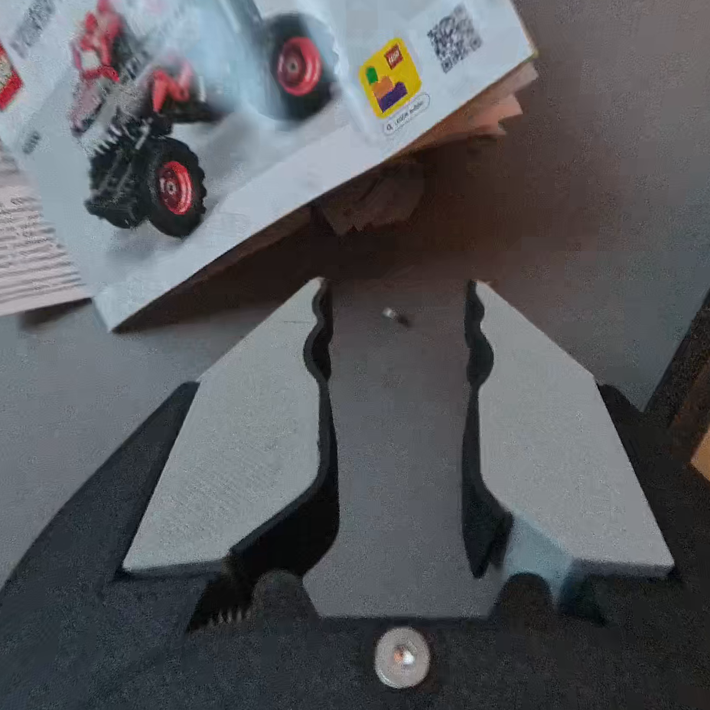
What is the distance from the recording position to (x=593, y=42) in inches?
7.08

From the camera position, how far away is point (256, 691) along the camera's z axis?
0.050m

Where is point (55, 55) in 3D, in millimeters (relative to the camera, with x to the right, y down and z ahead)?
(-113, -115, 187)

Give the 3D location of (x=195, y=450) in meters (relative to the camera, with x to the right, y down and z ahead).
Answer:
(-0.026, 0.015, 0.082)

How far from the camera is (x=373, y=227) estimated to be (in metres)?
0.197

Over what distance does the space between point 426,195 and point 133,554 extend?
0.549 feet

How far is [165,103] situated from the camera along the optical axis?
0.561ft

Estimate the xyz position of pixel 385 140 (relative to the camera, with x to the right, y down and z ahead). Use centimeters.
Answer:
(1.0, -6.7, 14.2)

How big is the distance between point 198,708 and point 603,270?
0.189 m

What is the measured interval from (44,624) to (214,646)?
23 millimetres

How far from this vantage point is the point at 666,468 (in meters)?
0.073

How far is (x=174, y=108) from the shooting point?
17.0cm

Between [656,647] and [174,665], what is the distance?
53mm

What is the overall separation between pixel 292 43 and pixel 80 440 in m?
0.181

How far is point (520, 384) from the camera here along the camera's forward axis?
91 millimetres

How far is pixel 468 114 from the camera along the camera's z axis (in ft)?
0.466

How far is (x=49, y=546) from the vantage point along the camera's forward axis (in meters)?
0.070

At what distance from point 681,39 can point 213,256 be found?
20.6 cm
